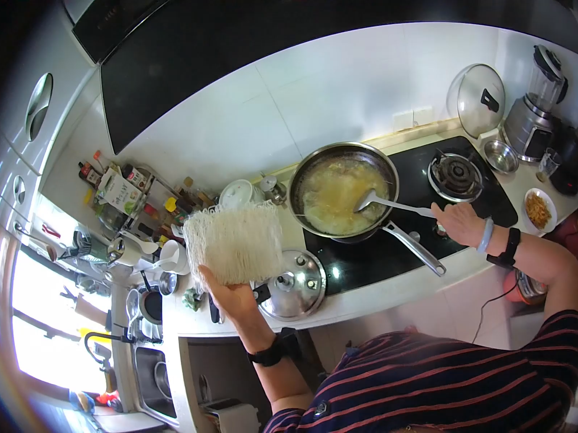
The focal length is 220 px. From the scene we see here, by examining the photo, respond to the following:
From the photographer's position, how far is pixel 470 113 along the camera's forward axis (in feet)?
1.881

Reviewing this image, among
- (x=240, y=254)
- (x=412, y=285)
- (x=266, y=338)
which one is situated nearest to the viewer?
(x=266, y=338)

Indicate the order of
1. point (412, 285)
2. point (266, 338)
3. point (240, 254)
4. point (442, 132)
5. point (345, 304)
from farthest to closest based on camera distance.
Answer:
point (442, 132)
point (345, 304)
point (412, 285)
point (240, 254)
point (266, 338)

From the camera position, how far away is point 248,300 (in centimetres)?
36.5

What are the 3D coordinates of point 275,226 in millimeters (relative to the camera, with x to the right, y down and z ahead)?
(-27, 20, 440)

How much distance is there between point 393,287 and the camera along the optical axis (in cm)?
55.6

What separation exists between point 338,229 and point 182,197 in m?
0.607

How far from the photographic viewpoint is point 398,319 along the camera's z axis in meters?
1.036

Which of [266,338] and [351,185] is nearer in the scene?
[266,338]

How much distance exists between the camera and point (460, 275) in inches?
20.07

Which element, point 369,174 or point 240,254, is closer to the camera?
point 240,254

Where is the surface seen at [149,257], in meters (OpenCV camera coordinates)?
(-0.633, 0.182, 0.841)

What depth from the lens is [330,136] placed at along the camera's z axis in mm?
753

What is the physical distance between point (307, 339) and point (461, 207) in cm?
121.8

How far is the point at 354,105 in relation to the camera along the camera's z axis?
0.648m

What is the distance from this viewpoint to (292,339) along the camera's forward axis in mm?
359

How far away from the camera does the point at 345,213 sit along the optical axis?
0.625 meters

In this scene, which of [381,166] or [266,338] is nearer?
[266,338]

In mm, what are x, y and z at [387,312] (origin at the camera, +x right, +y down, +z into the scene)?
(531, 540, 1054)

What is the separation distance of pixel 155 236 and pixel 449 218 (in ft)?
3.322

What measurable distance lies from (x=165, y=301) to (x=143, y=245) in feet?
0.910

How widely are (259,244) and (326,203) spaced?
310 millimetres

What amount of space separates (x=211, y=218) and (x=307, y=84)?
18.82 inches
